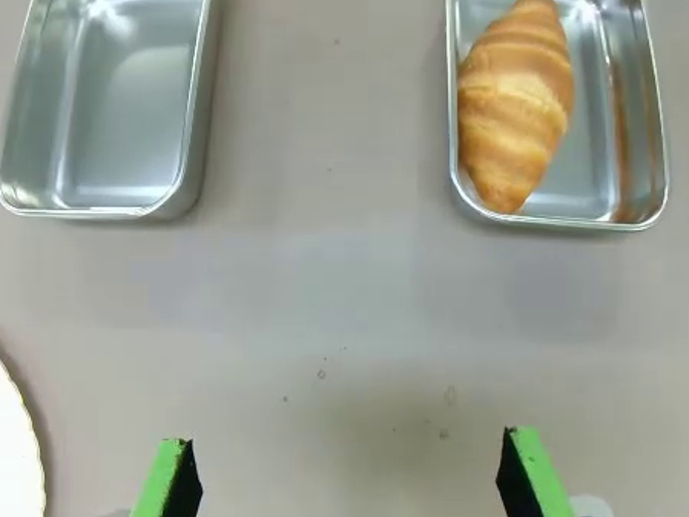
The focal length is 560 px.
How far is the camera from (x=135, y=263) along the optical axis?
33.3cm

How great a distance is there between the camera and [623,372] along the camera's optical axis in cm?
31.2

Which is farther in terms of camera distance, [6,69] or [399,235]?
[6,69]

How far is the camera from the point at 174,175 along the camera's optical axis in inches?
13.23

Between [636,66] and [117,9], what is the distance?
13.74 inches

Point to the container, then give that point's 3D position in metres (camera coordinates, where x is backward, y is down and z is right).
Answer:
[639,86], at (-0.293, -0.106, 0.178)

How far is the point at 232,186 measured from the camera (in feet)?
1.096

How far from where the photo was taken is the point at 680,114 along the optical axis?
0.326 m

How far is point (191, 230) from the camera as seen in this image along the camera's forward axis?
1.092ft

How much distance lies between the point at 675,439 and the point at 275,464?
0.261 m

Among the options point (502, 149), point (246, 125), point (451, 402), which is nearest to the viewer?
point (502, 149)

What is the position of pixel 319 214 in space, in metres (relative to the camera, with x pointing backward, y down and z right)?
(-0.330, -0.027, -0.014)

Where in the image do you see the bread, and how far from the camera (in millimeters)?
[514, 98], 283 millimeters

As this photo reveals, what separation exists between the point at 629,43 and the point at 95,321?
38.2cm

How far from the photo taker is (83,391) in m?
0.327

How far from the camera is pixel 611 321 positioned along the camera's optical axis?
31.6 cm

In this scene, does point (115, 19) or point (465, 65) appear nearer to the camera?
point (465, 65)

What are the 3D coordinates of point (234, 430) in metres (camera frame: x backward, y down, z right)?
(-0.320, 0.104, -0.067)

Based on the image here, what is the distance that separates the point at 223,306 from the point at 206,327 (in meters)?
0.017
